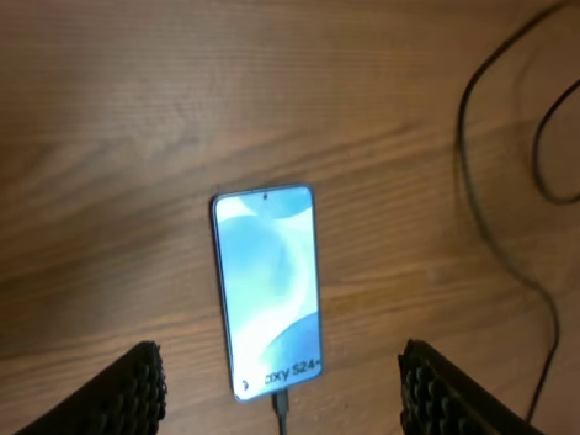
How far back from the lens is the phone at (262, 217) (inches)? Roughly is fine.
About 11 inches

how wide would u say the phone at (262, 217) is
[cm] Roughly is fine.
About 7 centimetres

